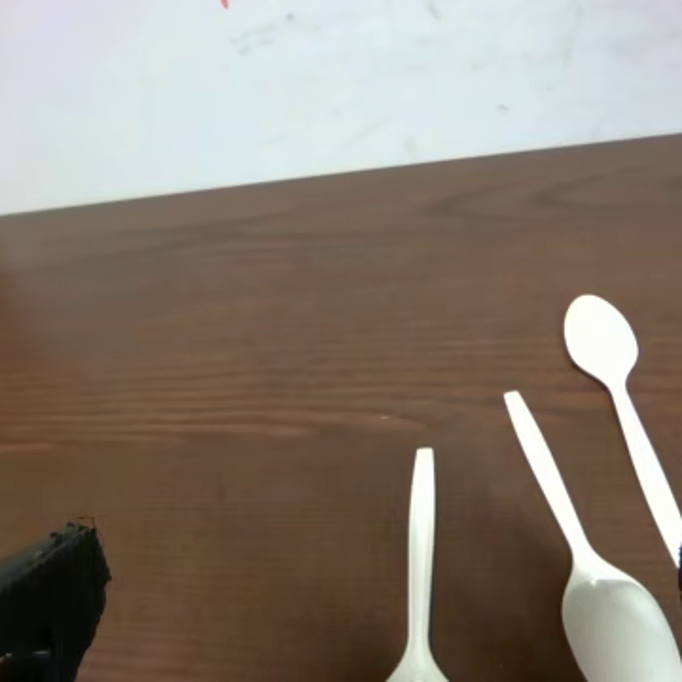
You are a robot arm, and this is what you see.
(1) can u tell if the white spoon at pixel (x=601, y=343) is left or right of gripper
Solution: right
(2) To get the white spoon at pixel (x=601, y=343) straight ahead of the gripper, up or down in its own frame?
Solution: down
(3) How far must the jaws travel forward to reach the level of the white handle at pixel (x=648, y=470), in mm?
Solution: 158 mm
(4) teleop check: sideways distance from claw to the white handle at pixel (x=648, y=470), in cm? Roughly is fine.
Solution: 12 cm right
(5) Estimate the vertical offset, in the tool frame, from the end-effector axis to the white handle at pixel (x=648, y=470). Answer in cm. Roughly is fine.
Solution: 11 cm down
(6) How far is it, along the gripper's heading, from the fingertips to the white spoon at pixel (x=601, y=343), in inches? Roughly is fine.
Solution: 10 in
